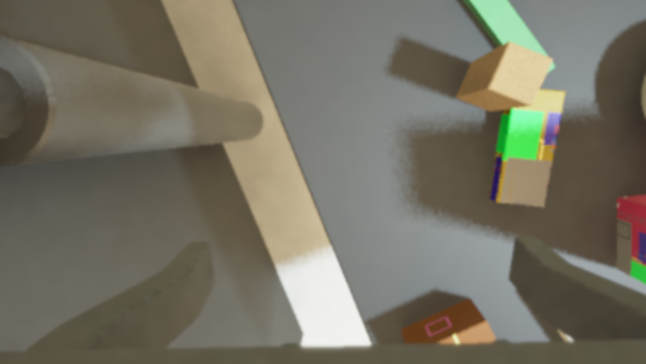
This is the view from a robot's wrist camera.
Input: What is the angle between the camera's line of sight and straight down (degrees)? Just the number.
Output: 8
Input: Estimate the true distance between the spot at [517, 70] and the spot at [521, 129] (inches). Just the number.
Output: 2.6
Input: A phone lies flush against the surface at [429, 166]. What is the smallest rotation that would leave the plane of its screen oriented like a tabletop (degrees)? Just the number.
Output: 0
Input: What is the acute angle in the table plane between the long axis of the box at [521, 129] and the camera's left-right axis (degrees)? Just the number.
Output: 85
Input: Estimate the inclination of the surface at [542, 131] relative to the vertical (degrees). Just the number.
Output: 90
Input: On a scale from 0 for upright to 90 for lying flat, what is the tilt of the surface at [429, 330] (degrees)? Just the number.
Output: 0
